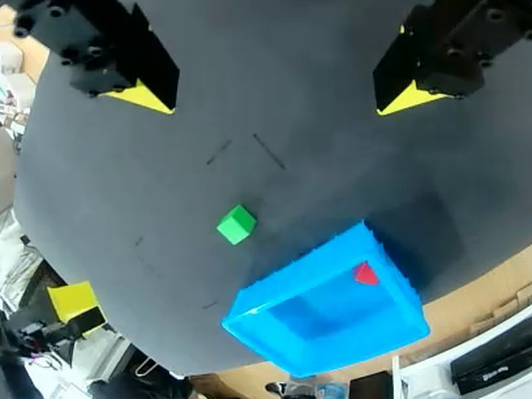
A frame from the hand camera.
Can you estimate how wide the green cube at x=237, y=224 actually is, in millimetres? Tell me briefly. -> Best guess: 41 mm.
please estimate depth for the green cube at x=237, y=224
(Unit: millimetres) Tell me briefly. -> Its depth is about 306 mm.
